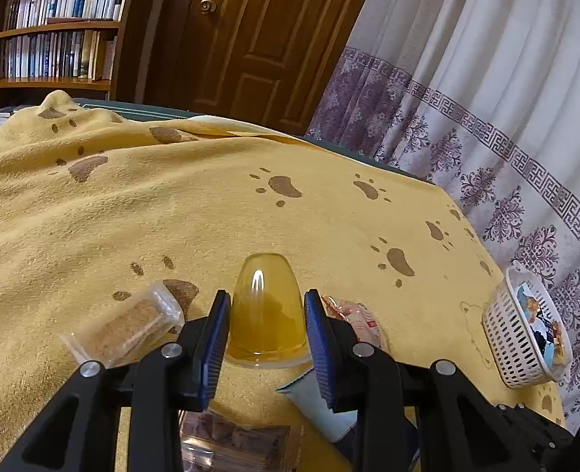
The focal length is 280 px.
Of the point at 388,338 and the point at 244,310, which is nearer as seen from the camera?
the point at 244,310

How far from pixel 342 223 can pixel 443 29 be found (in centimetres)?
81.0

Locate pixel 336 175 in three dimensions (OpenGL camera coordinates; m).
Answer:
(0.070, 0.088, -0.399)

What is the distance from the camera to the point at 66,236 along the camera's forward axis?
157 millimetres

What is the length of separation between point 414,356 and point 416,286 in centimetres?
9.1

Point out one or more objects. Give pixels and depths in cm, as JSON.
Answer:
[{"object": "yellow blanket", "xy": [189, 217], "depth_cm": 23.3}]

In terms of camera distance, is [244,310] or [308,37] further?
[308,37]

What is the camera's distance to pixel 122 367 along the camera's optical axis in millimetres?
68

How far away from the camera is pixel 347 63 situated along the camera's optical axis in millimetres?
864

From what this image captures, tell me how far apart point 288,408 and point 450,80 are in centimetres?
76.7

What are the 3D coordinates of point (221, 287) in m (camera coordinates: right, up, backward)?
(-0.050, -0.039, -0.200)

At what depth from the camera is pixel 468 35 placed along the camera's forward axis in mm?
457

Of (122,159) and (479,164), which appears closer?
(122,159)

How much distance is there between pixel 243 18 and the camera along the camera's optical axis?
2.914ft

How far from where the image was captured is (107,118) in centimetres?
26.0

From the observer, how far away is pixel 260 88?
1.125m

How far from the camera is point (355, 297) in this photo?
0.245 m

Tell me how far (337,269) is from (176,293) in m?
0.149
